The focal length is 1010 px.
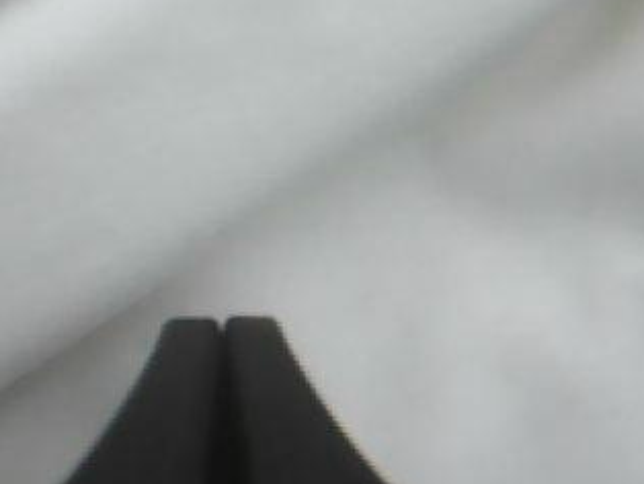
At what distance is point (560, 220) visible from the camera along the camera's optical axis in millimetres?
169

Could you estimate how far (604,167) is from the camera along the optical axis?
17.0 centimetres

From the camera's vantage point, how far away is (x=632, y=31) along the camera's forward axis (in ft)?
0.564

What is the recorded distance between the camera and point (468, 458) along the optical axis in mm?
162

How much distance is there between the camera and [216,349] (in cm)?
10.7

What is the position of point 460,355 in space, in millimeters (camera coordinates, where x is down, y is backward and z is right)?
(17, -164, 21)

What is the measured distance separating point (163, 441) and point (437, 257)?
3.29 inches

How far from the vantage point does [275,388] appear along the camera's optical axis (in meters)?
0.099

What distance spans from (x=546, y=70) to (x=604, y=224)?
0.087 ft

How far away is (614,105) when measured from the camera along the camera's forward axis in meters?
0.169

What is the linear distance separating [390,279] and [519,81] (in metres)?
0.040

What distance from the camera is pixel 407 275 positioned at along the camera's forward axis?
0.163 meters

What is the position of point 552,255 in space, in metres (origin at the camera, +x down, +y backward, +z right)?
(0.002, -0.169, 0.037)

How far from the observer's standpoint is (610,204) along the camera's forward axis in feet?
0.559

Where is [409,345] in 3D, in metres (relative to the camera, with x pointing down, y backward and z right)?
(0.016, -0.162, 0.013)
